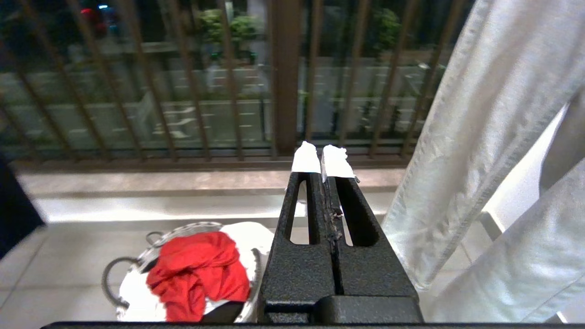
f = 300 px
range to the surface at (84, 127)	41 inches
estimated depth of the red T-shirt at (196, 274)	28 inches
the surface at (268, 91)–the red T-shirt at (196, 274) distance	23 inches
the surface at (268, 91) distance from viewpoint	38 inches
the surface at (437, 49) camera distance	34 inches
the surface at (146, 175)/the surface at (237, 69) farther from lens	the surface at (146, 175)
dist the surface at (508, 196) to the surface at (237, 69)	44 inches
